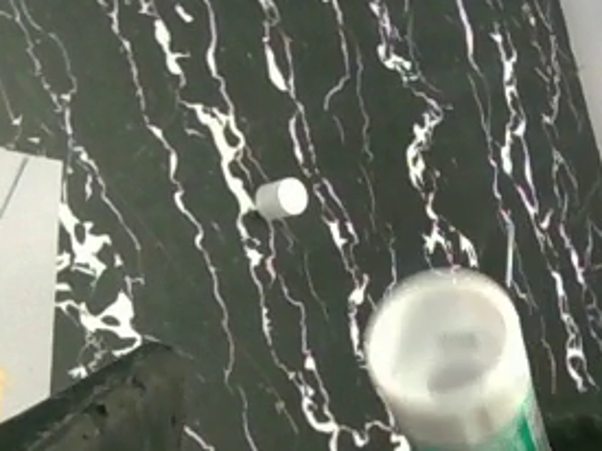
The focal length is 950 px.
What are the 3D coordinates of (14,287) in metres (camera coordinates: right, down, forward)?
(-0.121, 0.027, 0.427)

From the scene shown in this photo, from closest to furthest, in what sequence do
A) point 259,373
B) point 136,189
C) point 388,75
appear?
1. point 136,189
2. point 259,373
3. point 388,75

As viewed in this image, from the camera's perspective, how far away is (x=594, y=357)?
750mm

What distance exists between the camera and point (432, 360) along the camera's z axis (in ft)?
0.394

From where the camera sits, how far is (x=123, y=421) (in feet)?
0.412

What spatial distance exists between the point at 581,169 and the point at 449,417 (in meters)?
0.694

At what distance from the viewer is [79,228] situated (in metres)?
0.453

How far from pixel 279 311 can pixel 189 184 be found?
0.087 metres

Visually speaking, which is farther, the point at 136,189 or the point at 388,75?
the point at 388,75

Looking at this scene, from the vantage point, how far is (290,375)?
1.727ft

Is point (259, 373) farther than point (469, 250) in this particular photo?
No

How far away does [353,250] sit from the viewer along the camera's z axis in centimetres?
57.3

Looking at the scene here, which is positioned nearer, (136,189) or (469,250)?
(136,189)

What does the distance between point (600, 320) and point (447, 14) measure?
0.943ft

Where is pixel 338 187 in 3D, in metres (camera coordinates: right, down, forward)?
(0.024, -0.023, 0.573)

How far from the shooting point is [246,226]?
0.520 metres

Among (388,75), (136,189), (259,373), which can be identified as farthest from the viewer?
(388,75)

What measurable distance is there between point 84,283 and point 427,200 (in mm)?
259

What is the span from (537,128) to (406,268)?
0.205m

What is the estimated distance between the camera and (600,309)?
2.518 ft

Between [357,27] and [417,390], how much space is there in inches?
20.03

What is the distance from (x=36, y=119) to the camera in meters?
0.447

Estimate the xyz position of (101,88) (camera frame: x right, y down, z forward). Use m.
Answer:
(-0.093, -0.065, 0.471)
